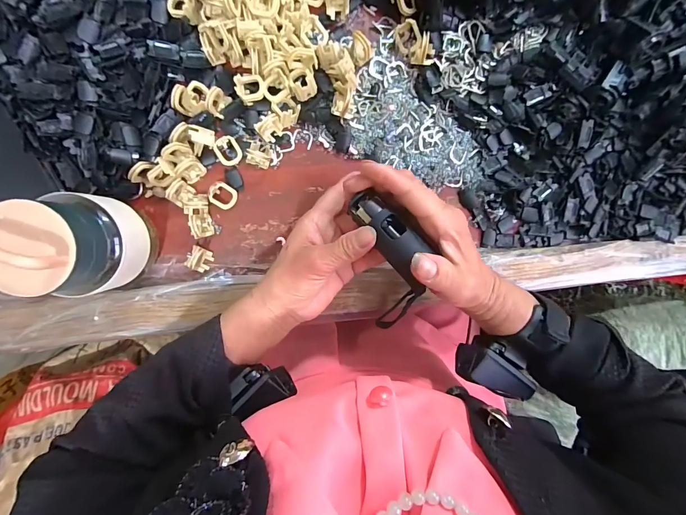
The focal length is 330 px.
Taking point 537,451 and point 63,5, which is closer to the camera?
point 537,451

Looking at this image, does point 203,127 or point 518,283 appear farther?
point 518,283

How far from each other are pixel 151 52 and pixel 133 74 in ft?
0.09

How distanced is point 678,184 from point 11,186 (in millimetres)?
608

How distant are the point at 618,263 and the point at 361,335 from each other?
0.28 meters

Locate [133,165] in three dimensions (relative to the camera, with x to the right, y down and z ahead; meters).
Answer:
(-0.181, -0.079, 0.288)

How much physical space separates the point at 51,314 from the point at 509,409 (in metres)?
0.52

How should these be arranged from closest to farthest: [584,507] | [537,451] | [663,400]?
[584,507]
[537,451]
[663,400]

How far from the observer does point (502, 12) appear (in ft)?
1.02

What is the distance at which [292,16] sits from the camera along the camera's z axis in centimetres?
29.4

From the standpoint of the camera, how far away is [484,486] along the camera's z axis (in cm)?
17.1

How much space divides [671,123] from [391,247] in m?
0.30

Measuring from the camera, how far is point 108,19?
272mm

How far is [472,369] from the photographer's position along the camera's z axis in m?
0.27

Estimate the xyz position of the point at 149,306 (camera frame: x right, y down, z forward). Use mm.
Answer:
(-177, 44, 305)

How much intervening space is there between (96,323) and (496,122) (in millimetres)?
418

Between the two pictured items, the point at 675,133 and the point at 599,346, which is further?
the point at 675,133

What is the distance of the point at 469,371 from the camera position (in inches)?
10.56

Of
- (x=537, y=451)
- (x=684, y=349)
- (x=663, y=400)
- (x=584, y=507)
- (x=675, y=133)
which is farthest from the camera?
(x=684, y=349)

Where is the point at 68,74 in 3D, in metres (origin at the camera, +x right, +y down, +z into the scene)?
(-0.218, -0.145, 0.265)

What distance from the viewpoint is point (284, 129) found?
31.5 cm

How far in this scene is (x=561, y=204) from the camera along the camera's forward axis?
1.098 feet

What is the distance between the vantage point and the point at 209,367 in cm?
24.2
